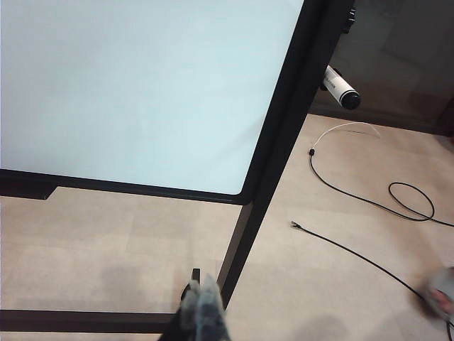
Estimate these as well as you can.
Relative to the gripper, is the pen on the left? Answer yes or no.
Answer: No
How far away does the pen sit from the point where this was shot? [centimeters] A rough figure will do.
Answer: 27 cm
